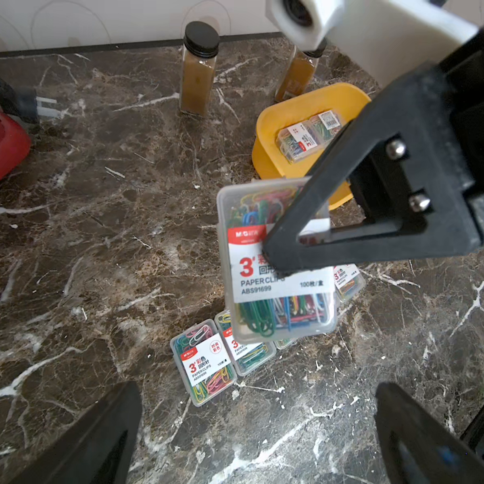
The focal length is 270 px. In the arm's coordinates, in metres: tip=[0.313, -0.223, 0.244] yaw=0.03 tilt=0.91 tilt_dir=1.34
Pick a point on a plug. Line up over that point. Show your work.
Plug: at (24, 105)
Going straight down, the gripper lands at: (193, 374)
Error right in the picture ≈ -0.207 m
Error up in the picture ≈ 0.256 m
Picture right, in the arm's axes = (cos(yaw), sin(yaw)) = (cos(0.03), sin(0.03)) = (1.000, 0.030)
Picture up, in the arm's axes = (-sin(yaw), cos(yaw)) = (-0.030, 1.000)
Move = error right · picture right + error up · picture up = -0.207 · (1.000, 0.030) + 0.256 · (-0.030, 1.000) = (-0.215, 0.250) m
Goal = tip + move = (0.313, -0.223) + (-0.215, 0.250) = (0.098, 0.027) m
Distance to move = √((-0.215)² + 0.250²) = 0.330 m
Already lined up (within 0.02 m)? 0.330 ≥ 0.02, so no
